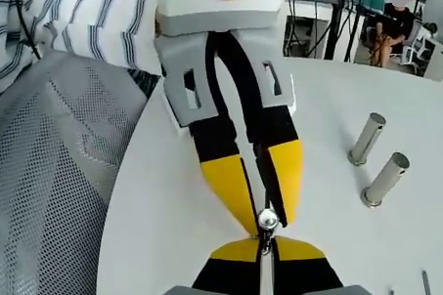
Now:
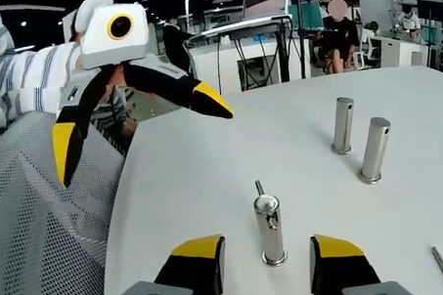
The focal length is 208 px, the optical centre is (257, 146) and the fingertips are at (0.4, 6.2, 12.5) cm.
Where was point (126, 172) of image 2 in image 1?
[145, 116]
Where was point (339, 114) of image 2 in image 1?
[367, 129]
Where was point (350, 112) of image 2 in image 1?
[378, 132]
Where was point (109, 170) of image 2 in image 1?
[127, 106]
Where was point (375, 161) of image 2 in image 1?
[381, 190]
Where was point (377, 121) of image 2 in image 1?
[398, 158]
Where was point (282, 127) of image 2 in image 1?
[309, 114]
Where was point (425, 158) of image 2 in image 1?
[428, 201]
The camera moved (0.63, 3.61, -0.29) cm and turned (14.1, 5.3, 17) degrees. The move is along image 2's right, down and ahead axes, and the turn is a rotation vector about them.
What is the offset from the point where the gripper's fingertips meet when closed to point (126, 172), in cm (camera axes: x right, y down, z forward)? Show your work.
In image 1: (145, 116)
Lens distortion: too large to triangulate
Depth by eye: about 25.4 cm
Right of the camera: about -18.8 cm
Down from the camera: about 3.8 cm
Offset = (right, down, depth) - fingertips = (-18.8, 3.8, 25.4) - (0.4, 6.2, 12.5) = (-19.2, -2.4, 12.9) cm
If I closed now, would that point be between the fingertips? no
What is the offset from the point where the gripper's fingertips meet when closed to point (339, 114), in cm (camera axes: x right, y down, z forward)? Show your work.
In image 1: (367, 129)
Lens distortion: too large to triangulate
Depth by eye: about 21.2 cm
Right of the camera: about 9.0 cm
Down from the camera: about -3.4 cm
Offset = (right, down, depth) - fingertips = (9.0, -3.4, 21.2) - (0.4, 6.2, 12.5) = (8.6, -9.6, 8.7) cm
If I closed now, would that point be between the fingertips? no
